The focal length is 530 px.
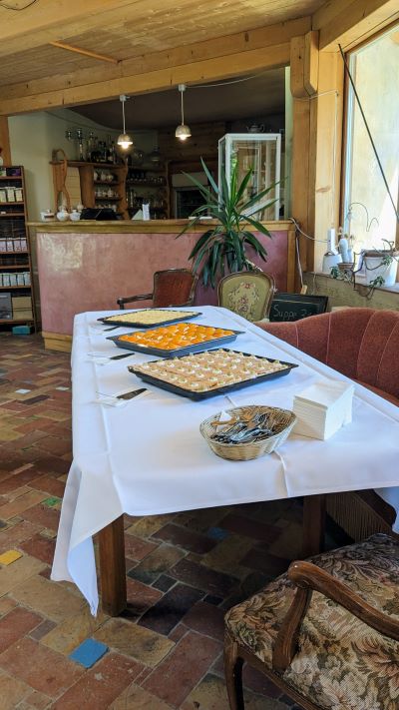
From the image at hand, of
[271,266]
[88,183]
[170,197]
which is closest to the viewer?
[271,266]

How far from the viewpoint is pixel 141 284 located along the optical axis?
5316 mm

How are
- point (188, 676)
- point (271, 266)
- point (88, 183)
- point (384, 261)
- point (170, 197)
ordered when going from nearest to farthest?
point (188, 676)
point (384, 261)
point (271, 266)
point (88, 183)
point (170, 197)

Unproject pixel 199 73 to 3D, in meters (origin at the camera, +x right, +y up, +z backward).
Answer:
(0.00, 2.61, -4.91)

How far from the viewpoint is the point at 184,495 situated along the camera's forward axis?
1.16 m

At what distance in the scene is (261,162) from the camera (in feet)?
18.7

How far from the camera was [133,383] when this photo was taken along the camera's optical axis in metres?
1.75

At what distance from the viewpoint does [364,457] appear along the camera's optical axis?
122cm

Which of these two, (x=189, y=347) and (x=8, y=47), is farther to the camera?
(x=8, y=47)

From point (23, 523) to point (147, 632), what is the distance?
2.93ft

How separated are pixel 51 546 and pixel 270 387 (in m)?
1.14

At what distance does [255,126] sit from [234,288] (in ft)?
15.4

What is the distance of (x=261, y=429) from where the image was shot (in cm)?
127

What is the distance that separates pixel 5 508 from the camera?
242 centimetres

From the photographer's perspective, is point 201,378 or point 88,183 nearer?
point 201,378

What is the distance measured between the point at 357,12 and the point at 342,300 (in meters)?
1.87

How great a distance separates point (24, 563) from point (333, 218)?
3.55 m

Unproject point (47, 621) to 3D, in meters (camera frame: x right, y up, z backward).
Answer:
(-0.49, -0.86, -1.71)

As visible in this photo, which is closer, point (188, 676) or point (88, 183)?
point (188, 676)

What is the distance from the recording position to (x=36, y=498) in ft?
8.20

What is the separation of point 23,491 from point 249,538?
3.75 ft

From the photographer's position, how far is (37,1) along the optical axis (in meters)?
3.78

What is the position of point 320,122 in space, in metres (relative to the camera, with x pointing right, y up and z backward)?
(0.97, 1.86, -4.23)
